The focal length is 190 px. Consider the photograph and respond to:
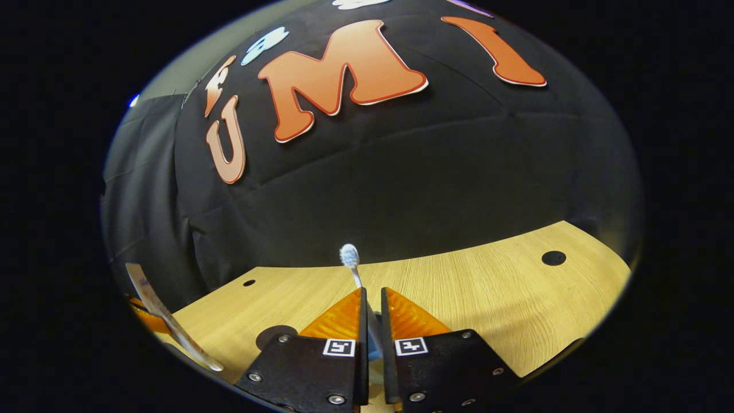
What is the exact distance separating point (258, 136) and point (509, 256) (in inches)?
26.93

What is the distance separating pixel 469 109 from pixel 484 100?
0.145ft

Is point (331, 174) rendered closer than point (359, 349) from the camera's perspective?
No

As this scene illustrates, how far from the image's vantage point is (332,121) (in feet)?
1.099

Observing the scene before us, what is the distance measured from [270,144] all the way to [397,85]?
34.7 centimetres

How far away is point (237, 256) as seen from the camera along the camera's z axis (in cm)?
68.5

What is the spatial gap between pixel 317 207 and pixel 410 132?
0.286 meters

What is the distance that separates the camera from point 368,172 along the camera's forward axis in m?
0.363

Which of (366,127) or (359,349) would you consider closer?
(359,349)

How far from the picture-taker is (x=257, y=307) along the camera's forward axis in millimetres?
348

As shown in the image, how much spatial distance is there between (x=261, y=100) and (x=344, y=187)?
0.377m

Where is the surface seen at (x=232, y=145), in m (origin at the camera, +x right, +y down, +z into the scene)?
(-0.451, -0.249, 0.448)

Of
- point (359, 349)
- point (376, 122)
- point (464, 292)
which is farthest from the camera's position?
point (376, 122)

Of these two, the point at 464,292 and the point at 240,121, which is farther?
the point at 240,121

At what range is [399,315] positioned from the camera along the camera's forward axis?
0.322 feet

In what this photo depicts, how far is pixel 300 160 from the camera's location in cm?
39.7

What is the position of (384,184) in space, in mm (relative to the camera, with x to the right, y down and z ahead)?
(32, -60, 365)

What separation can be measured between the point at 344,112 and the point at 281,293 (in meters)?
0.519

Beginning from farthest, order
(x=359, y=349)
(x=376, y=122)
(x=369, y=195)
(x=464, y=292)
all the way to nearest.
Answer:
(x=369, y=195)
(x=376, y=122)
(x=464, y=292)
(x=359, y=349)

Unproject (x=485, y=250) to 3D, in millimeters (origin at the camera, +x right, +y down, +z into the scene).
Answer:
(254, 95, 331)

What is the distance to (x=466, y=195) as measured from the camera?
1.056ft

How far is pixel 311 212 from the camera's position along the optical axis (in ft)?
1.482

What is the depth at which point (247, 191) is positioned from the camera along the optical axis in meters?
0.507
